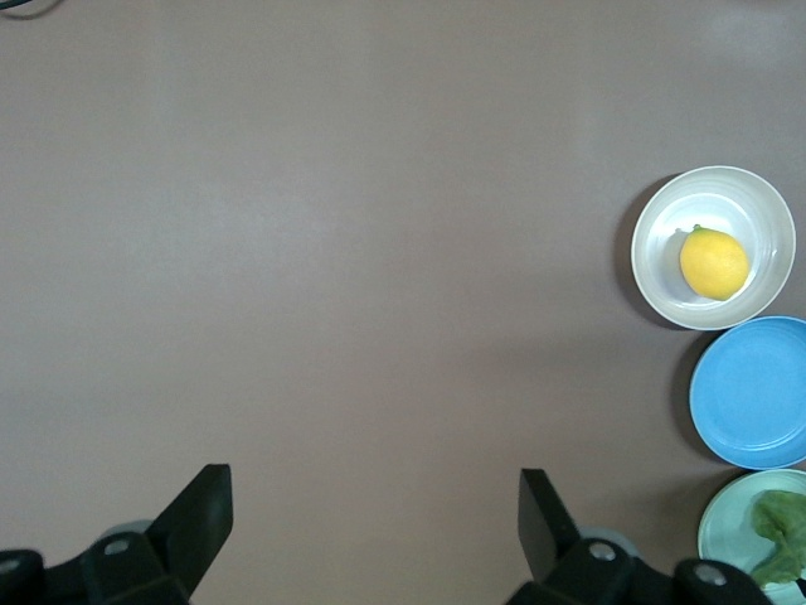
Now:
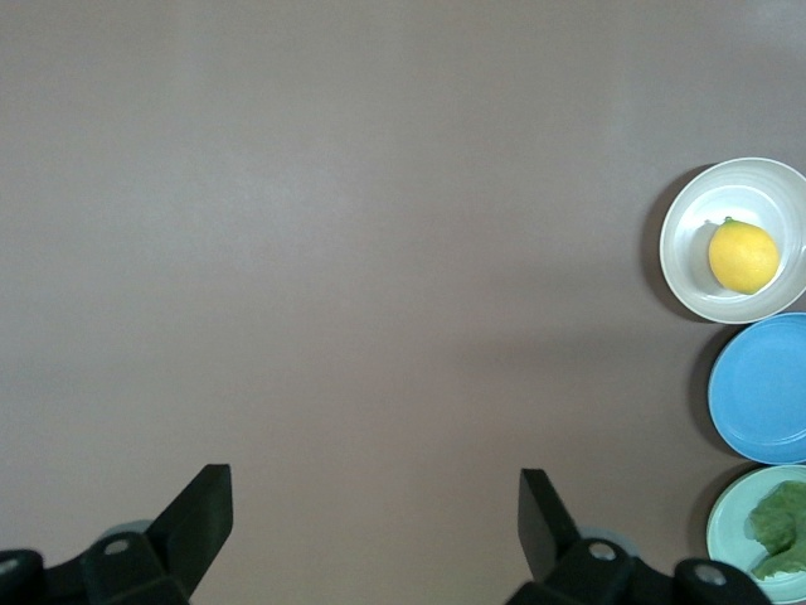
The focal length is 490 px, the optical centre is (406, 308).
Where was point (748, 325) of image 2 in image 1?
[725, 331]
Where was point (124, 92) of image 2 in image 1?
[98, 128]
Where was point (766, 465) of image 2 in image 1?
[752, 471]
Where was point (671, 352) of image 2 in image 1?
[651, 360]
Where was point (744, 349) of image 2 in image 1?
[723, 355]
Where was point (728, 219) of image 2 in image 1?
[697, 227]
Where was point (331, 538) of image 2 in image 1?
[320, 562]
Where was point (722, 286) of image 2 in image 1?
[696, 293]
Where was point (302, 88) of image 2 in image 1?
[272, 117]
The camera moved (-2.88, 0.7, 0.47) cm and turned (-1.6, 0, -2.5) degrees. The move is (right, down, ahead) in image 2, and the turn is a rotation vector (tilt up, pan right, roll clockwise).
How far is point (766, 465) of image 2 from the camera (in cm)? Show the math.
In image 1: (752, 471)
Lens distortion: small
Without the rotation = (752, 471) rotated by (1.6, 0, 2.5) degrees = (742, 471)
Shift in x = 742 - 766 = -24 px
Pixels from centre = 742 - 406 = 336 px
Depth = (focal length × move right - pixels from centre × move ahead) / shift = (490 × (-2.88) - 336 × 0.47) / (-24) = (-1411.2 - 157.92) / (-24) = -1569.12 / (-24) = 65.4 cm
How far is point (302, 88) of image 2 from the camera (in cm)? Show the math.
In image 1: (272, 117)
Lens distortion: small
Without the rotation = (272, 117) rotated by (1.6, 0, 2.5) degrees = (279, 95)
Shift in x = 279 - 302 = -23 px
Pixels from centre = 279 - 406 = -127 px
Depth = (focal length × move right - pixels from centre × move ahead) / shift = (490 × (-2.88) - (-127) × 0.47) / (-23) = (-1411.2 - (-59.69)) / (-23) = -1351.51 / (-23) = 58.8 cm
